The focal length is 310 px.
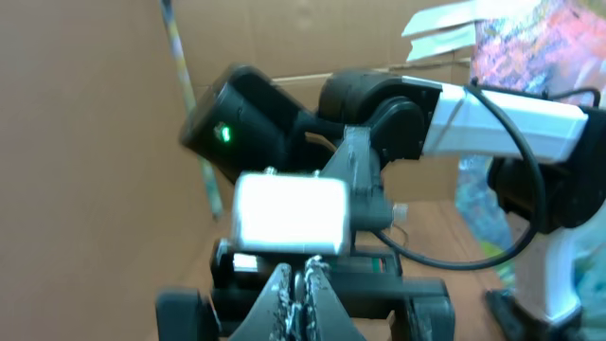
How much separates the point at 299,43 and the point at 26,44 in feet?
1.945

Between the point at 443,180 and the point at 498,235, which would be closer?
the point at 443,180

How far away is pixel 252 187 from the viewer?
0.353 ft

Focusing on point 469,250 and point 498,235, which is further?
point 498,235

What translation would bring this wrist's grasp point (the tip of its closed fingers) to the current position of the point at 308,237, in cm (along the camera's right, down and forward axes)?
(0.2, -1.2, 0.7)

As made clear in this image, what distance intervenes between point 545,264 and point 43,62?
783 millimetres

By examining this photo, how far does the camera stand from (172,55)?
0.860 m

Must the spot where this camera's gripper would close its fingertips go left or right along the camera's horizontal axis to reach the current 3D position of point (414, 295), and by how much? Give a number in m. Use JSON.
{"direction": "right", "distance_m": 0.054}

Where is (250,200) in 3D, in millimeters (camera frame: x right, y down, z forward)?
(-18, 10, 106)

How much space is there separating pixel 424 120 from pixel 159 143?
0.724 metres

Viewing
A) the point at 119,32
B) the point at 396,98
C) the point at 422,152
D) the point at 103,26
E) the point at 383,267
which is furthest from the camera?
the point at 119,32

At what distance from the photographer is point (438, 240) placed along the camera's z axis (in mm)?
854

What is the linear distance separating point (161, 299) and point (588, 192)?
0.385 metres

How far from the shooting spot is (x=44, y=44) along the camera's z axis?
1.618 feet

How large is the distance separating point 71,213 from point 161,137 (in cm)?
30.9

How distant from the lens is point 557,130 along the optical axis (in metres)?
0.276

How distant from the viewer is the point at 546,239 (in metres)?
0.352

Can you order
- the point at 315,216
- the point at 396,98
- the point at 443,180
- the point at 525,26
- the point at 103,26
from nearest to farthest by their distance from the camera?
the point at 315,216, the point at 396,98, the point at 103,26, the point at 525,26, the point at 443,180

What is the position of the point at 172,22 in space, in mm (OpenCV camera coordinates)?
(-373, -423, 869)

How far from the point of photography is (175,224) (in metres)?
0.839

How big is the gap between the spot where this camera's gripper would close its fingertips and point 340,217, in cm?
2.5

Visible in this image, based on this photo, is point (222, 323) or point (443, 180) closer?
point (222, 323)

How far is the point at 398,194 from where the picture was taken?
104.0 cm

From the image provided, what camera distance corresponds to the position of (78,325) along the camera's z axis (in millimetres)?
530

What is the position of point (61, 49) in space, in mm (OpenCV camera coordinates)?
(-415, -207, 521)

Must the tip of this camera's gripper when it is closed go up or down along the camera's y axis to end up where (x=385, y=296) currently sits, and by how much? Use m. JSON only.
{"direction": "down", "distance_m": 0.027}

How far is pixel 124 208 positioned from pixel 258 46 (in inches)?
21.68
